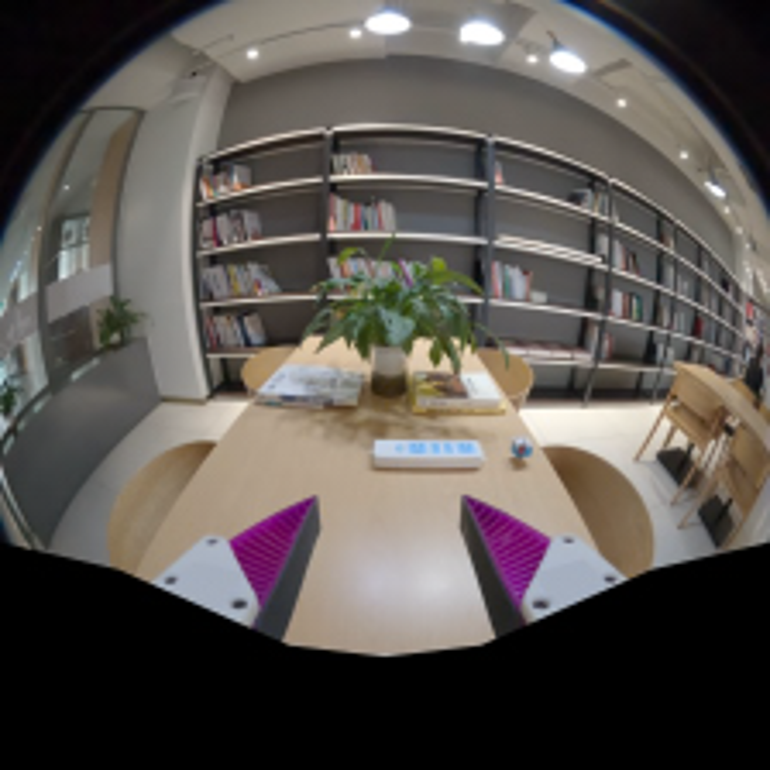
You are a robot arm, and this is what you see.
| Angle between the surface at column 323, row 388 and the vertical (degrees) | 89 deg |
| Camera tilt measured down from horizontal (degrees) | 26 deg |
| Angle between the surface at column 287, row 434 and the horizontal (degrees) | 0 deg |
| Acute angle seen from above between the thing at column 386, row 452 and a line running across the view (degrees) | 3 deg |
